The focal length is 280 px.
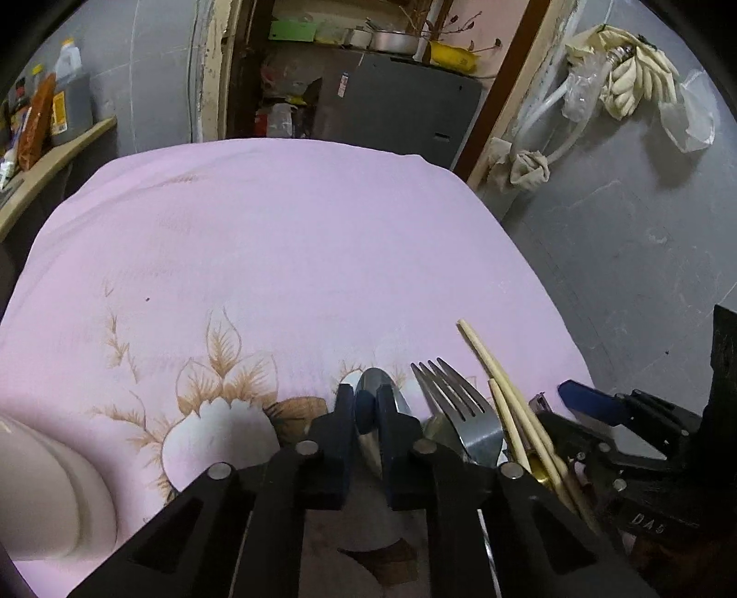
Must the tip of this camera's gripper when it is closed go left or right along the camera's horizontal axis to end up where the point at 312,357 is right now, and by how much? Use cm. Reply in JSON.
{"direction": "left", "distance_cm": 2.4}

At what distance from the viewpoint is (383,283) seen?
6.72 inches

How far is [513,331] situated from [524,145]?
2.145 feet

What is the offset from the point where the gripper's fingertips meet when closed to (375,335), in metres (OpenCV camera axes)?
(0.006, -0.027, 0.018)

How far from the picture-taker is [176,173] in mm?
175

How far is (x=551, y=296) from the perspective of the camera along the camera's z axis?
0.629m

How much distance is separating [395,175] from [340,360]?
21.5 cm

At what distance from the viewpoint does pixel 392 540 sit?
9.0 centimetres

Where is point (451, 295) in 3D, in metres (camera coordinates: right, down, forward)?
(0.058, -0.017, 0.182)

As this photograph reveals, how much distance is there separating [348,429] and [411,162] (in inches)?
12.31

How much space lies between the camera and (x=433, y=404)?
0.426 feet

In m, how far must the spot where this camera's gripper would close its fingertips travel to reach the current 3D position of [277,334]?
0.050

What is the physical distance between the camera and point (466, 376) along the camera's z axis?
0.149 metres

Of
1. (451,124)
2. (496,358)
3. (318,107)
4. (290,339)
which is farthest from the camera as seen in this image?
(318,107)

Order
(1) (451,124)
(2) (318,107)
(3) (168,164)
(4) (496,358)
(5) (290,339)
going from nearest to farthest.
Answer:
(5) (290,339)
(4) (496,358)
(3) (168,164)
(1) (451,124)
(2) (318,107)

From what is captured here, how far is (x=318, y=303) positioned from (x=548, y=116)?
0.708m

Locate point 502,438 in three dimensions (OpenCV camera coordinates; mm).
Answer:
(64, 55, 112)

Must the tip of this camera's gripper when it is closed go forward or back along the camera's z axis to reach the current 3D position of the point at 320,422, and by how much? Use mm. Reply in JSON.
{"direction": "back", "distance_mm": 37}

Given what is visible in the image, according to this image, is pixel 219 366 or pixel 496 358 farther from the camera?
pixel 496 358

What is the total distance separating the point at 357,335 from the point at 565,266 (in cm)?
68.5

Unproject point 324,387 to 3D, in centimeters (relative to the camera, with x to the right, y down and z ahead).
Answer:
(-1.8, 3.0, 12.4)

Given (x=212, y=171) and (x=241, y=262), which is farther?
(x=212, y=171)

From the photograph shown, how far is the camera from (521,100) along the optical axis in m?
0.462

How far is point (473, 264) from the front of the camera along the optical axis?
21.1 cm

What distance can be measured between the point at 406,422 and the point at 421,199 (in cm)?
21.8

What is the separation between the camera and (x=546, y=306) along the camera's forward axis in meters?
0.214

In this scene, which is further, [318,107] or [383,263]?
[318,107]
